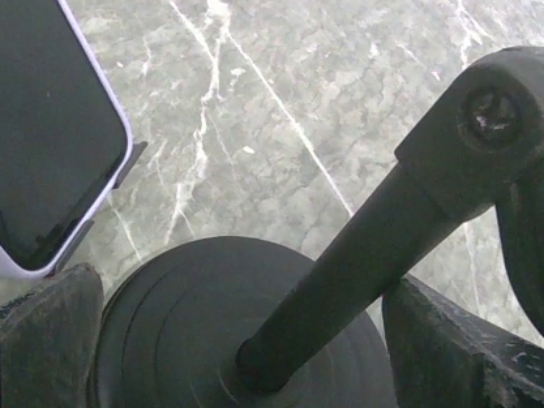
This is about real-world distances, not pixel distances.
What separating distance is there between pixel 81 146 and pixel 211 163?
0.073 m

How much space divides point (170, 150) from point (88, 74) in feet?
0.209

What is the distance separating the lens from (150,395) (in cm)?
17.6

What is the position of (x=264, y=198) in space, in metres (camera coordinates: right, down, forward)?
(-0.004, -0.002, 0.257)

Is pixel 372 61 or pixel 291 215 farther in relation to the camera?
pixel 372 61

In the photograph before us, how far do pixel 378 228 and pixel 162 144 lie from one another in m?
0.160

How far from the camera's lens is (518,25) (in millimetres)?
461

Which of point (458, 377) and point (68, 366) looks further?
point (68, 366)

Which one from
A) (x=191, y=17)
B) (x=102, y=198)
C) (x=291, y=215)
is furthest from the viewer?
(x=191, y=17)

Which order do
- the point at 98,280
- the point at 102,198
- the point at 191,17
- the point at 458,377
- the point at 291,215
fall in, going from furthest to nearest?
the point at 191,17, the point at 291,215, the point at 102,198, the point at 98,280, the point at 458,377

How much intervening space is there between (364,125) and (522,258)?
8.42 inches

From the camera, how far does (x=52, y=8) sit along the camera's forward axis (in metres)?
0.181

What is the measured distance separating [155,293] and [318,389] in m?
0.065

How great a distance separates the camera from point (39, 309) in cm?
10.8

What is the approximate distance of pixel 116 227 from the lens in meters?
0.221

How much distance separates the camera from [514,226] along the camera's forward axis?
10.4cm

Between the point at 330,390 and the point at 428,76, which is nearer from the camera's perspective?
the point at 330,390

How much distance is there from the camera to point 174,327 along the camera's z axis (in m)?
0.190

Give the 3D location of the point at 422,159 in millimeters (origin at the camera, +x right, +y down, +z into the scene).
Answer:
(26, -8, 99)

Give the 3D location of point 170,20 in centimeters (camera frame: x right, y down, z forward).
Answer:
(-5.6, -10.0, 30.7)

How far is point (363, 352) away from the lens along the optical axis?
206 mm

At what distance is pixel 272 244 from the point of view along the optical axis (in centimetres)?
22.2

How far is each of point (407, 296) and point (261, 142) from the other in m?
0.165
